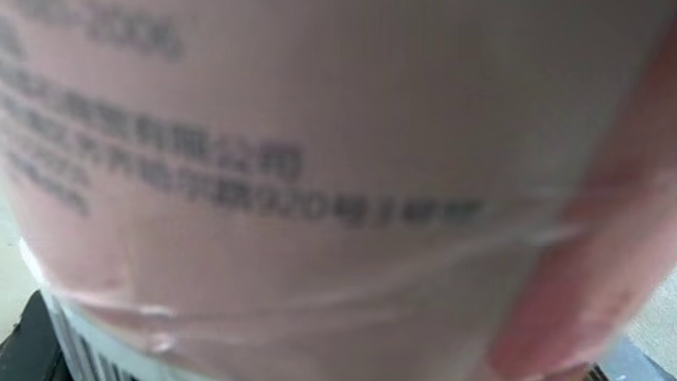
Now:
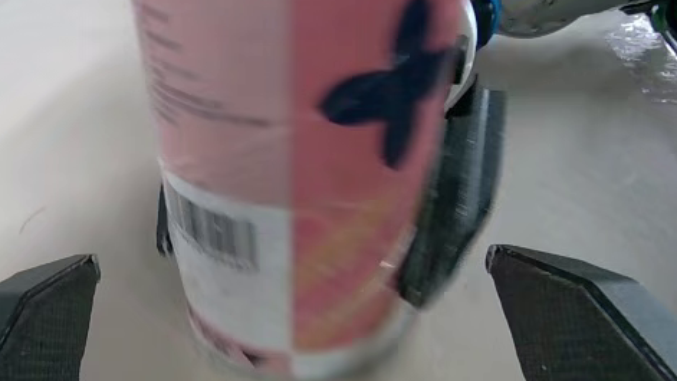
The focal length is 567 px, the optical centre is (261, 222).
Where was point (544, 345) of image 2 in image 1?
on the gripper
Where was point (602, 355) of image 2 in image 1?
on the gripper
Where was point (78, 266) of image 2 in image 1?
on the gripper
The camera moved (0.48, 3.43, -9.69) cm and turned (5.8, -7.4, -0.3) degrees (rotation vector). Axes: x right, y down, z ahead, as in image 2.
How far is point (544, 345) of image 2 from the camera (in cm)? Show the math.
In image 1: it moves with the camera, so can't triangulate
Depth by eye ≈ 8.3 cm
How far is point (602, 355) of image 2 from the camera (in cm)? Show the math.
In image 1: it moves with the camera, so can't triangulate
Depth by eye ≈ 7.0 cm
